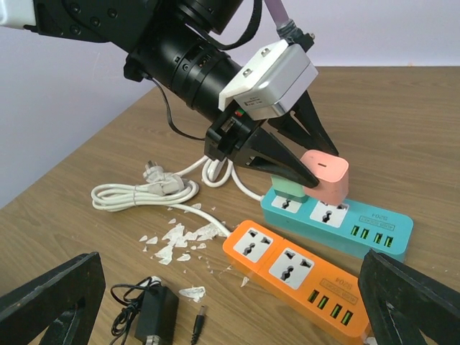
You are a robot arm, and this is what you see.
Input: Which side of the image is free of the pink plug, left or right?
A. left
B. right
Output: A
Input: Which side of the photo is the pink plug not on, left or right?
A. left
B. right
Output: A
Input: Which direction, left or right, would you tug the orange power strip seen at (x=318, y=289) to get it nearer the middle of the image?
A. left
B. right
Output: A
